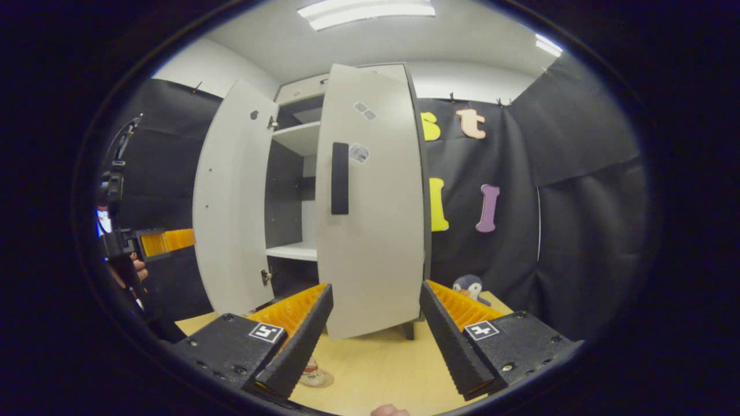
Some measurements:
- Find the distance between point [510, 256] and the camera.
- approximately 0.799 m
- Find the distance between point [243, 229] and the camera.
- approximately 0.450 m
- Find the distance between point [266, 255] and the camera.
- approximately 0.553 m
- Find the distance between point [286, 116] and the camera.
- approximately 0.592 m
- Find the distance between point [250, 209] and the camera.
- approximately 0.481 m
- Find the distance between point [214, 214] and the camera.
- approximately 0.339 m
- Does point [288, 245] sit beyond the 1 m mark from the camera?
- no
